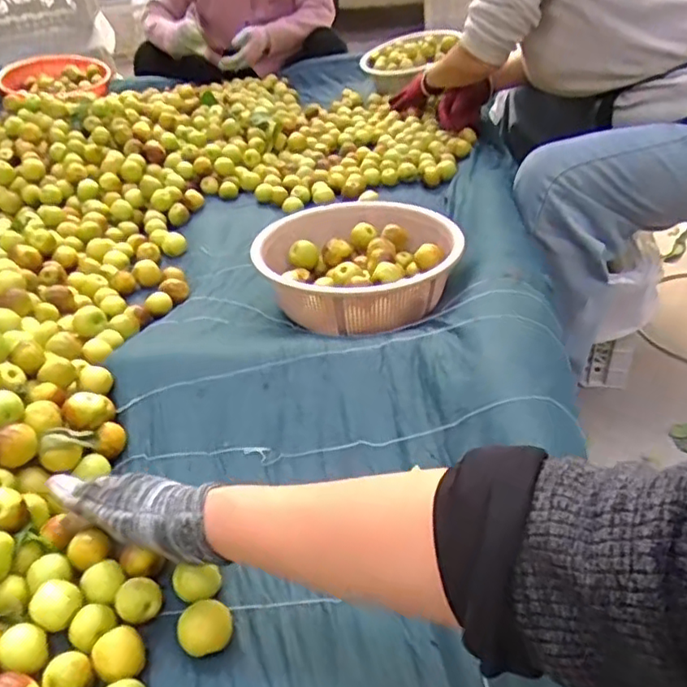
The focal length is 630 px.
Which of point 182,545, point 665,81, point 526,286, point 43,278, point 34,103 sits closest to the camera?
point 182,545

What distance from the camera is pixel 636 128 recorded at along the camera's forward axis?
1.003 m

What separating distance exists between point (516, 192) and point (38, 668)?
885 mm

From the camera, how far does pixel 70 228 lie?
98.7 cm

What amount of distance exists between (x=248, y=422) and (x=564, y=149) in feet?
2.328

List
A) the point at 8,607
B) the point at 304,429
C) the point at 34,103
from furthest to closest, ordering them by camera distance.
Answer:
the point at 34,103 > the point at 304,429 > the point at 8,607

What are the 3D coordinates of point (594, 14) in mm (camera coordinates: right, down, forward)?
(452, -592, 1136)

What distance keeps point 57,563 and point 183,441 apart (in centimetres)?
15.4

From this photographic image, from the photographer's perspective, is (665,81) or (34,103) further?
(34,103)

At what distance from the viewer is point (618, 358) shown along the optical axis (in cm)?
120.2

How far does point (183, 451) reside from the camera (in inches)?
23.45

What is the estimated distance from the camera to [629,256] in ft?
3.690

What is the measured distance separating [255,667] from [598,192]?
86.7 centimetres

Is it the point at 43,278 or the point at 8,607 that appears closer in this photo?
the point at 8,607

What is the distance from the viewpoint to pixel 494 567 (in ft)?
0.976

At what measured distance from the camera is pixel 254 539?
0.384 meters

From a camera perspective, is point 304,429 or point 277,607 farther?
point 304,429

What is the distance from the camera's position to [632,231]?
42.78 inches

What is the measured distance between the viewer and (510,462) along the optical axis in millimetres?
318

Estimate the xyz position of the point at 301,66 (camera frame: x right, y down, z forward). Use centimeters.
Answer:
(-12.9, -85.4, 194.9)

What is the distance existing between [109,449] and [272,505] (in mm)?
281

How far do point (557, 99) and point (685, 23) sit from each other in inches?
10.22

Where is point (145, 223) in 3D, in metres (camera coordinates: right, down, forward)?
(-0.334, -0.202, 1.065)
